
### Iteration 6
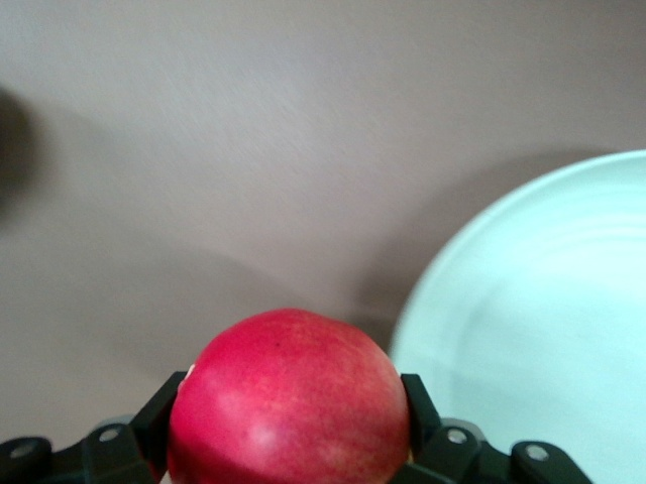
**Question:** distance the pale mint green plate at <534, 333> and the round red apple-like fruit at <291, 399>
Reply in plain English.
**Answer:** Close to 13.7 centimetres.

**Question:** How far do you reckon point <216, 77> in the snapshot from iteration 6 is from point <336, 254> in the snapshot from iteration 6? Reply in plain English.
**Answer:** My estimate is 10.8 centimetres.

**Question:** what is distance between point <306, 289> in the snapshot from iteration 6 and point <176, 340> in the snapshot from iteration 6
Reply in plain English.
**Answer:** Roughly 7.7 centimetres in a straight line.


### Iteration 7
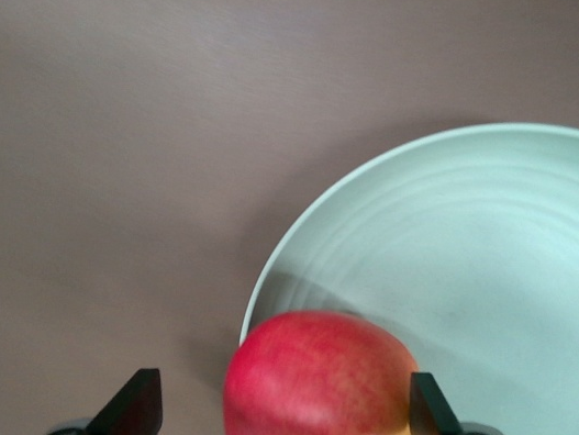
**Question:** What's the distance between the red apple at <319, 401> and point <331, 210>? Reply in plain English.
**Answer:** Estimated: 8.4 centimetres.

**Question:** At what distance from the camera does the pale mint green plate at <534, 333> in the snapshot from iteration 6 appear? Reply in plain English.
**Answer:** Depth: 18.9 centimetres.

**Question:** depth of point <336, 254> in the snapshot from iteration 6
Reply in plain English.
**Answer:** Depth: 19.9 centimetres.

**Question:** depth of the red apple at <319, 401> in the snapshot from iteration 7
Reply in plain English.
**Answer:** It's roughly 14.3 centimetres from the lens.

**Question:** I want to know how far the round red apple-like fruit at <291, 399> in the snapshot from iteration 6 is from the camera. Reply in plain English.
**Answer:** 10.8 centimetres from the camera.

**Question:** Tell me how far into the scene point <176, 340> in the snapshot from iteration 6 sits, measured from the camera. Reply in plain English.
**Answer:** It's 21.2 centimetres away.

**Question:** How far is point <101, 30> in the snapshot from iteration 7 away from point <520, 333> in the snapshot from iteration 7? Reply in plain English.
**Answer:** Somewhere around 24.7 centimetres.

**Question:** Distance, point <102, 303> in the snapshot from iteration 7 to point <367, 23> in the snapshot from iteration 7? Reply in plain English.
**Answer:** roughly 19.3 centimetres

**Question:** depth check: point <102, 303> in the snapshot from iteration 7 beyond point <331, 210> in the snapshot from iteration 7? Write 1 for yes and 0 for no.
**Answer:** 1

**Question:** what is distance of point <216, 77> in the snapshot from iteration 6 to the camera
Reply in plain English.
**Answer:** Looks like 19.6 centimetres.

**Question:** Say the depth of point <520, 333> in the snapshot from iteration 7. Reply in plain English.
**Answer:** 19.1 centimetres from the camera.

